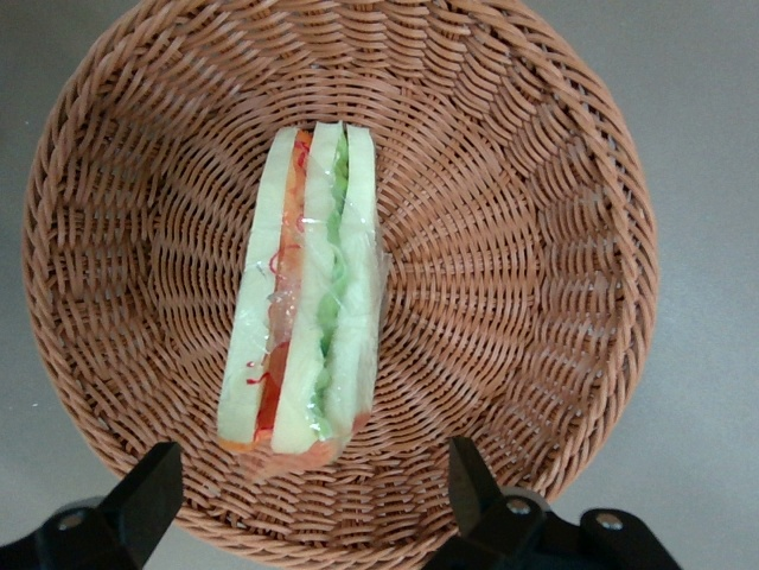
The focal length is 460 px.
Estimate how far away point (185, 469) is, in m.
0.25
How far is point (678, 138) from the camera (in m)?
0.24
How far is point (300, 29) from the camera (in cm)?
20.9
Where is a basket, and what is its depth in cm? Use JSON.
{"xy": [535, 238], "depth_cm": 23.6}
